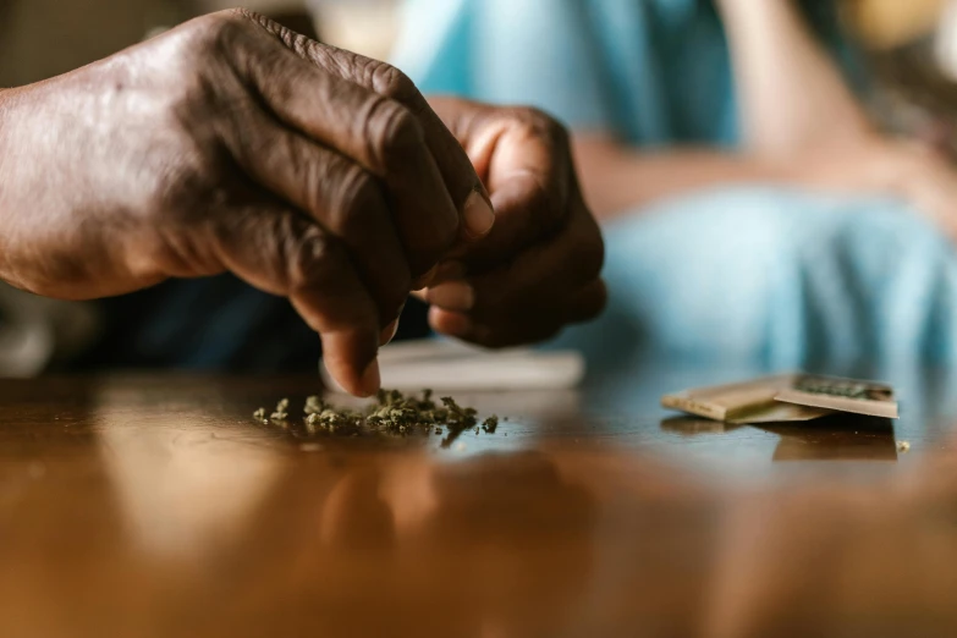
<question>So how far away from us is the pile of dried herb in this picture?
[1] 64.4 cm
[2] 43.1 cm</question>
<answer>[2] 43.1 cm</answer>
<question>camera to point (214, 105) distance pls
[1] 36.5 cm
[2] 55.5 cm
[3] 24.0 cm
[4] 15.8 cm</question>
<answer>[1] 36.5 cm</answer>
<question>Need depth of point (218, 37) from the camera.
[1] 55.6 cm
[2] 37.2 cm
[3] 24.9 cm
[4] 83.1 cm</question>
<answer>[2] 37.2 cm</answer>
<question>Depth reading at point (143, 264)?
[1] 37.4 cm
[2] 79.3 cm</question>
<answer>[1] 37.4 cm</answer>
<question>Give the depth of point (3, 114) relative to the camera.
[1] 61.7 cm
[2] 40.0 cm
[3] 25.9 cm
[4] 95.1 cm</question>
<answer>[2] 40.0 cm</answer>
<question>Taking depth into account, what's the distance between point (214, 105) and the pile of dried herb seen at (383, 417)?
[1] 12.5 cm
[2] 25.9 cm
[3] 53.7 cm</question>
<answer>[1] 12.5 cm</answer>
